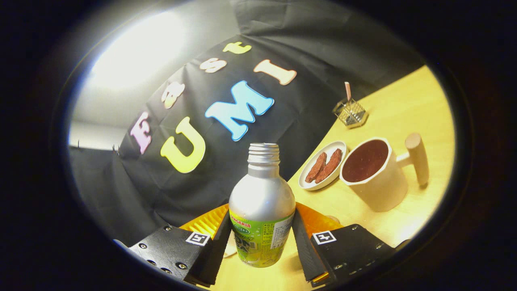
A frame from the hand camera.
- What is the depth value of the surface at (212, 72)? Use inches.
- About 27.9 inches
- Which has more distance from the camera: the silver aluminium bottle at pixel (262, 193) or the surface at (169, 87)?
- The surface at (169, 87)
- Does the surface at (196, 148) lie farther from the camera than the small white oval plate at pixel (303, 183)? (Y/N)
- Y
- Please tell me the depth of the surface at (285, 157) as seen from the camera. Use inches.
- About 24.5 inches
